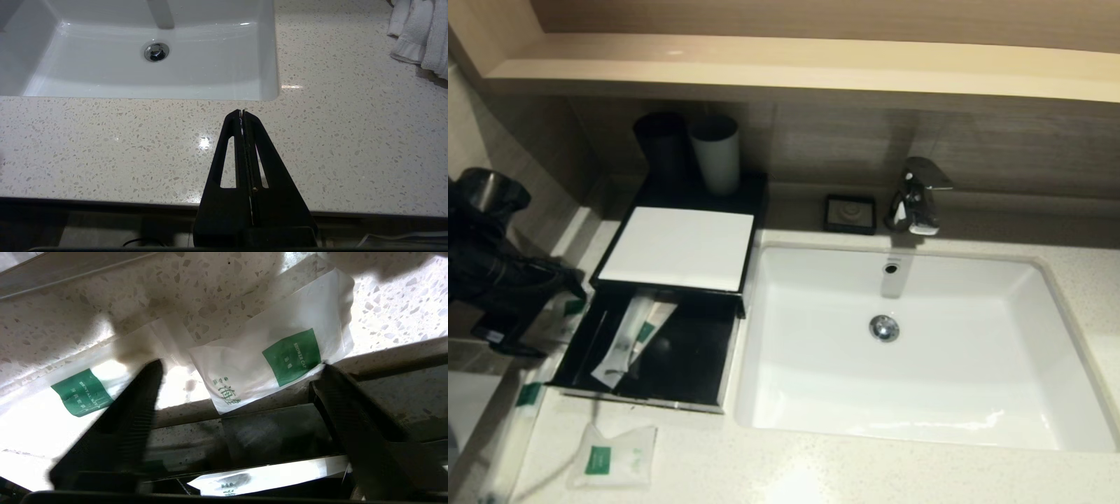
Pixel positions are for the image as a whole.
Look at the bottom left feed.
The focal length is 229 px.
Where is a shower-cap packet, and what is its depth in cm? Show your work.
Location: (280, 353)
Edges: (205, 386), (350, 307)
Size in pixels = √((350 − 205)² + (386 − 307)²) = 165 px
True size ≈ 8.9 cm
Depth = focal length × true size / size in pixels = 229 × 8.9 / 165 = 12.4 cm
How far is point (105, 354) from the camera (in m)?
0.123
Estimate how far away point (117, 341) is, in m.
0.121
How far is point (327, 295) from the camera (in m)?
0.109
